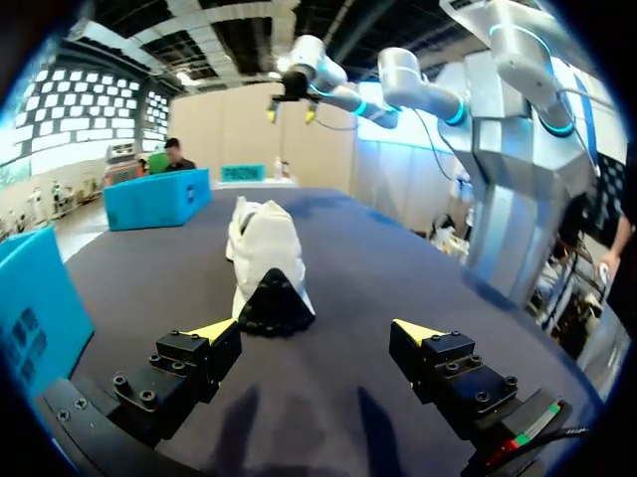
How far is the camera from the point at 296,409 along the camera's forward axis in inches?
4.99

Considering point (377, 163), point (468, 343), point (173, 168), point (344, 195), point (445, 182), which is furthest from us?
point (445, 182)

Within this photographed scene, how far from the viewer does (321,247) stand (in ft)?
1.38

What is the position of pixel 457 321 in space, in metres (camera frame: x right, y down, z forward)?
(0.189, 0.105, 0.223)

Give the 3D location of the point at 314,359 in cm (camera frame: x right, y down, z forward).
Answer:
(-0.3, 11.1, 17.9)

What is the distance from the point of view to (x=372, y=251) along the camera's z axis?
421 mm

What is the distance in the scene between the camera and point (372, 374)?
0.533ft

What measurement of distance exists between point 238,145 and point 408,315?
2.53 meters

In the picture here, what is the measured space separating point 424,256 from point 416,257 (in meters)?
0.03

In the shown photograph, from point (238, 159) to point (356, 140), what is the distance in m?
1.40

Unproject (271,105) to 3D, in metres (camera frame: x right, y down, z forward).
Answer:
(-0.122, -0.368, 0.466)

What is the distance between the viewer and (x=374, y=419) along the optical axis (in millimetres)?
117

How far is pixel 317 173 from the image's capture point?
2.30 metres

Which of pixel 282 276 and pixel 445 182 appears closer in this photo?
pixel 282 276

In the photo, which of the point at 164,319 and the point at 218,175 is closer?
the point at 164,319

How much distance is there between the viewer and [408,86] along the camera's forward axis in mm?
410

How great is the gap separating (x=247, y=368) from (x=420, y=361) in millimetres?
154

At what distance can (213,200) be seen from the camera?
814 millimetres

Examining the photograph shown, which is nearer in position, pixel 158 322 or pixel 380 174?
pixel 158 322

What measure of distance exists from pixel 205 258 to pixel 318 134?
85.82 inches

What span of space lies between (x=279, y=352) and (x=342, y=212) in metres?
0.58

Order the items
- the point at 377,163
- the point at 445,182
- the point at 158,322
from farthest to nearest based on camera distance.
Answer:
the point at 445,182 > the point at 377,163 > the point at 158,322

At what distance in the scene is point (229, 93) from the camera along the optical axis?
1910mm
